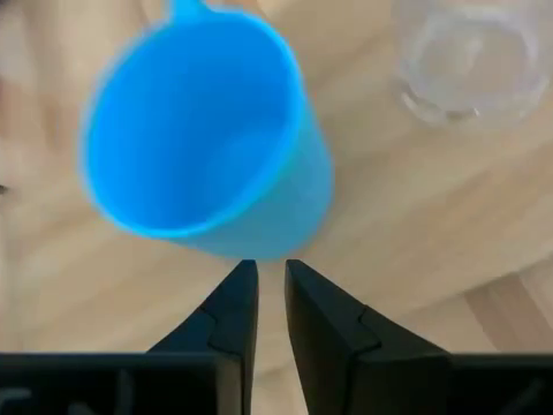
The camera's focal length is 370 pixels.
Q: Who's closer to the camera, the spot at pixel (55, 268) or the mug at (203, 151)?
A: mug at (203, 151)
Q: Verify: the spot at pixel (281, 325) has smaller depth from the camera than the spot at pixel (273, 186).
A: nope
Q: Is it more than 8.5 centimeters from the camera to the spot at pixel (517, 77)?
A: yep
